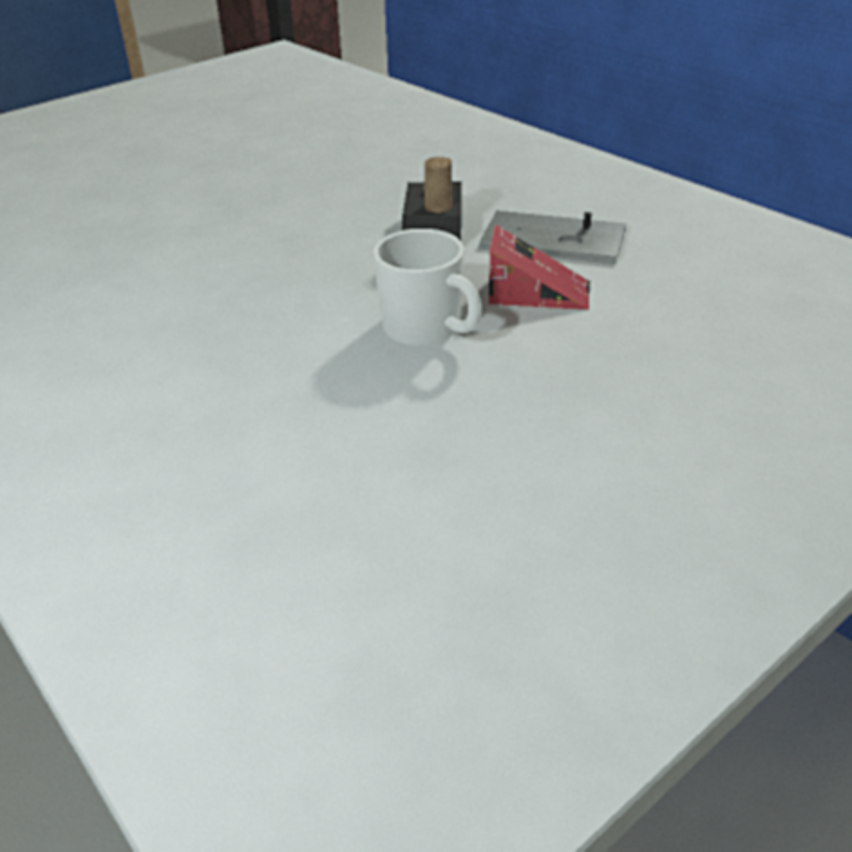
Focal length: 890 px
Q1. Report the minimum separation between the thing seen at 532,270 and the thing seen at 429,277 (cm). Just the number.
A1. 3.1

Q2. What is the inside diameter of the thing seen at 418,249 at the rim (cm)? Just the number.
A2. 6.7

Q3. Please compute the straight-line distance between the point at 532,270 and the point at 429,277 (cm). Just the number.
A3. 11.9

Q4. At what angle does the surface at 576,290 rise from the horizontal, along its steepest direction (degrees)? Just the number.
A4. 30

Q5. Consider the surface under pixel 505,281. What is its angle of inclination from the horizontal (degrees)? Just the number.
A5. 90

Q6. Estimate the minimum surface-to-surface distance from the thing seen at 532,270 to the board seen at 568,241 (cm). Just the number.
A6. 3.7

